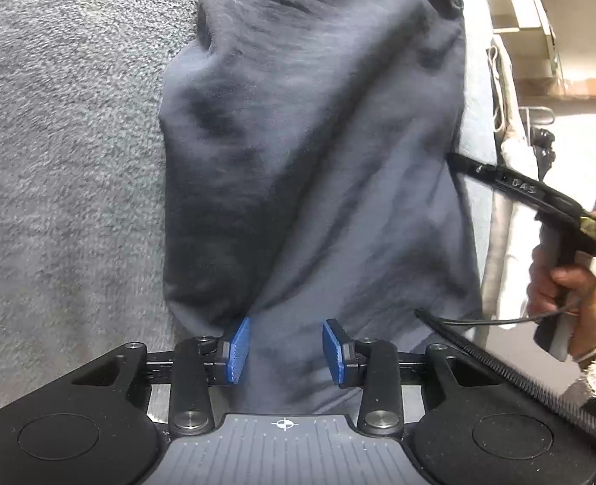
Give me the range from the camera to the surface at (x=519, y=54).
958 millimeters

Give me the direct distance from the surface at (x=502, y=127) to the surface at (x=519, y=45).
918 millimeters

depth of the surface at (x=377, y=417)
63 millimeters

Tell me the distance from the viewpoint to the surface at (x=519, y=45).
890 millimeters

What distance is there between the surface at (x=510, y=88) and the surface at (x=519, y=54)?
922 millimeters

